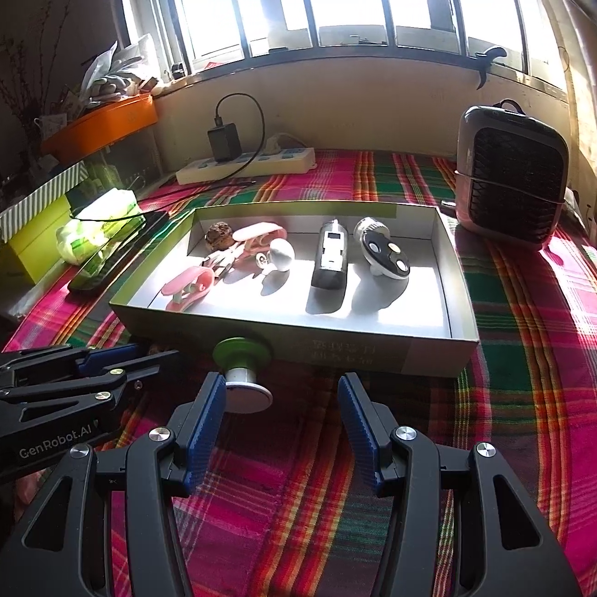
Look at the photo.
### If a scanner read the photo column by column starting from the left, which would it reach first: the pink clip at (195,280) or the dark heater at (502,177)?
The pink clip

### Suppose the dark heater at (502,177) and the spool at (239,357) swapped spots. In the image, which side of the spool at (239,357) would the dark heater at (502,177) then be on: right or left?
Left

### If a curtain were drawn across the photo starting from the left edge, would the pink clip at (195,280) be hidden before the centre is?
Yes

